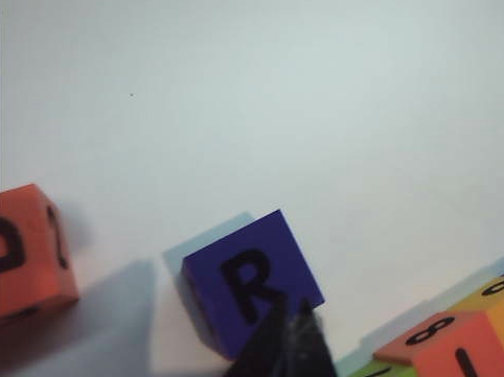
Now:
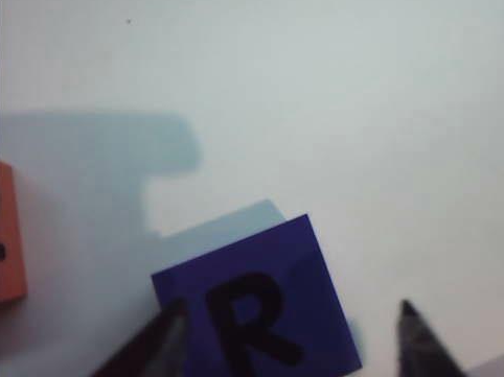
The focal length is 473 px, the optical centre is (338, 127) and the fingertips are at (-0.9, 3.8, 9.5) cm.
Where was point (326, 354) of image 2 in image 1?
[302, 295]
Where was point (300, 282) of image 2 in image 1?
[280, 252]
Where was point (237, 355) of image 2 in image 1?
[245, 302]
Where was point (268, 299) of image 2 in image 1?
[260, 265]
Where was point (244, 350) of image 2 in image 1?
[249, 298]
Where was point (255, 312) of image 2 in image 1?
[253, 274]
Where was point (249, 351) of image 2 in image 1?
[252, 298]
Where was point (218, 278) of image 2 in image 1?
[227, 255]
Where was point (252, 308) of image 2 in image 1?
[251, 271]
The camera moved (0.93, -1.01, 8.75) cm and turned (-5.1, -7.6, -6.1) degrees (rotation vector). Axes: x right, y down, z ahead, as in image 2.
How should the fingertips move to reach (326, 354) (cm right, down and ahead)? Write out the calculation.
Same point in image 1: (302, 295)
Lens distortion: small
Without the rotation = (302, 295) rotated by (5.1, 7.6, 6.1) degrees = (350, 247)
Parallax in y = 247 - 354 = -107 px
Pixels from centre = 247 - 127 = 120 px
Depth = (focal length × move down - pixels from centre × move ahead) / parallax = (473 × (-1.01) - 120 × 8.75) / (-107) = (-477.73 - 1050) / (-107) = -1527.73 / (-107) = 14.3 cm
Right of the camera = (x - centre x) × depth / focal length = (326 - 338) × 14.3 / 473 = -0.4 cm
Down from the camera = (y - centre y) × depth / focal length = (354 - 127) × 14.3 / 473 = 6.9 cm
From the fingertips = (right, down, depth) - fingertips = (-0.4, 6.9, 14.3) - (-0.9, 3.8, 9.5) = (0.5, 3.1, 4.8) cm
Between the fingers? no
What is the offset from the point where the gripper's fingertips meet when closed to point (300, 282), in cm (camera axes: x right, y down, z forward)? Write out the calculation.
Same point in image 1: (280, 252)
Lens distortion: small
Without the rotation = (280, 252) rotated by (5.1, 7.6, 6.1) degrees = (333, 204)
Parallax in y = 204 - 282 = -78 px
Pixels from centre = 204 - 127 = 77 px
Depth = (focal length × move down - pixels from centre × move ahead) / parallax = (473 × (-1.01) - 77 × 8.75) / (-78) = (-477.73 - 673.75) / (-78) = -1151.48 / (-78) = 14.8 cm
Right of the camera = (x - centre x) × depth / focal length = (300 - 338) × 14.8 / 473 = -1.2 cm
Down from the camera = (y - centre y) × depth / focal length = (282 - 127) × 14.8 / 473 = 4.8 cm
From the fingertips = (right, down, depth) - fingertips = (-1.2, 4.8, 14.8) - (-0.9, 3.8, 9.5) = (-0.3, 1.0, 5.3) cm
Between the fingers? no
